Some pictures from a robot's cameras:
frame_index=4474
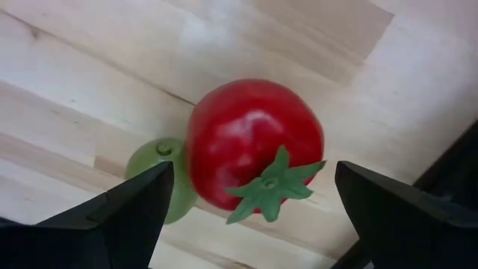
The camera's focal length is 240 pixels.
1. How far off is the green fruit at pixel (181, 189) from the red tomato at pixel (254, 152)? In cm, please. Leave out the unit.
6.2
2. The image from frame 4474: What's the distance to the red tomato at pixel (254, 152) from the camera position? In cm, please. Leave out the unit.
10.3
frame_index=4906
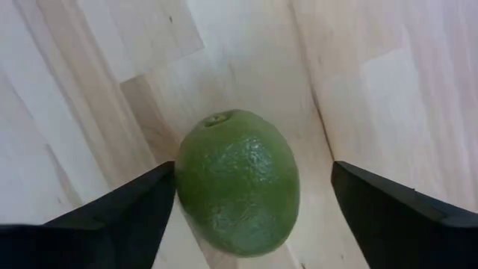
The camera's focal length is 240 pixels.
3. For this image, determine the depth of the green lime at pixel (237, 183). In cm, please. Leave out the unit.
8.1
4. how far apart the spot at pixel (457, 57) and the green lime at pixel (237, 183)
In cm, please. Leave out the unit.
11.9
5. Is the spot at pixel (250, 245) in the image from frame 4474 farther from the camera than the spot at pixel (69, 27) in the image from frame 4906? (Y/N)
Y
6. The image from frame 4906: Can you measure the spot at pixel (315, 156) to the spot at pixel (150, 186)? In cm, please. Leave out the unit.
8.0
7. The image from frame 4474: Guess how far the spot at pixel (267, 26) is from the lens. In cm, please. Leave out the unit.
13.5
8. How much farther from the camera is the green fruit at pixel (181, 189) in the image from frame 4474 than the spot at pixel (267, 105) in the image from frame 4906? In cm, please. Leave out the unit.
2.6
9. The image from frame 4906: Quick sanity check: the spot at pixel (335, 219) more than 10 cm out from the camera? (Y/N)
Y
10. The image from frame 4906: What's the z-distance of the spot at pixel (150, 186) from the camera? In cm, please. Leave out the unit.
8.0
